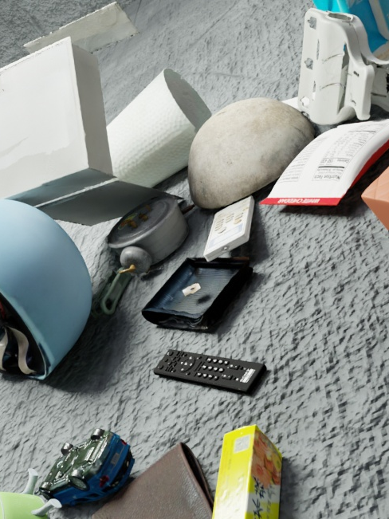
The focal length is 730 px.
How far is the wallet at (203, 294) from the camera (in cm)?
77.0
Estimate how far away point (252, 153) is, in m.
0.879
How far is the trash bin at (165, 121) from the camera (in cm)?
107.8
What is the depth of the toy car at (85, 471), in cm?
63.9
